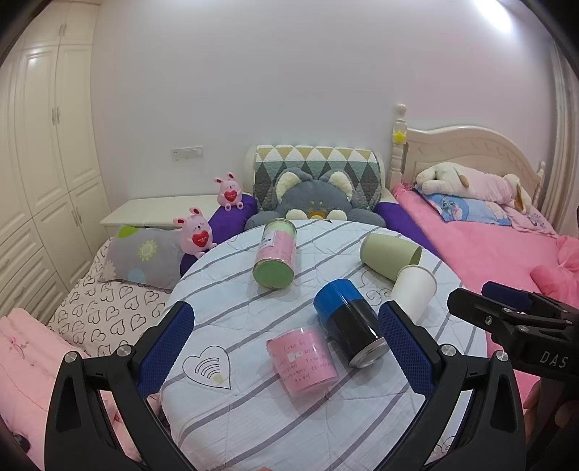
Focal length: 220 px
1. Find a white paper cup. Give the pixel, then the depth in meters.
<413, 290>, 0.275 metres
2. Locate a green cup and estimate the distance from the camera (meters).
<389, 253>, 0.361 metres
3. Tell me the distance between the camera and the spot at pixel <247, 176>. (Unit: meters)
1.161
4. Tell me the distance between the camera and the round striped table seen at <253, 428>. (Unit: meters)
0.175
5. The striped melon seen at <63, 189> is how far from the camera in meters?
not visible
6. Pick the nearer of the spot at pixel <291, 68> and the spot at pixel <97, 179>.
spot at pixel <291, 68>
